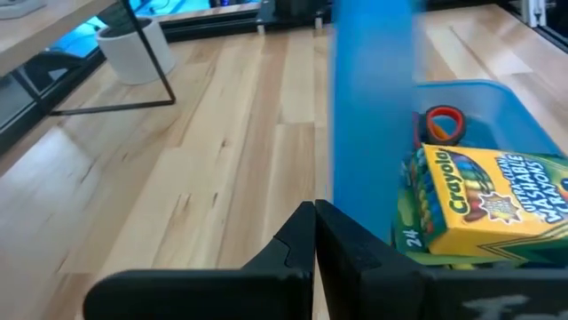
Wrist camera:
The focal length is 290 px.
Prompt: At what distance from the camera does pixel (x=466, y=60) appear? Use m.
Response: Approximately 0.38 m

Prompt: Which object lies further away from the lens, pixel (x=371, y=256) or pixel (x=187, y=227)?
Response: Pixel (x=187, y=227)

Prompt: Along the viewing direction, how far away is pixel (x=116, y=150)? Use m.
Response: Approximately 0.35 m

Prompt: Where along the depth axis is pixel (x=171, y=221), counting from the camera? Use m.
Response: Approximately 0.26 m

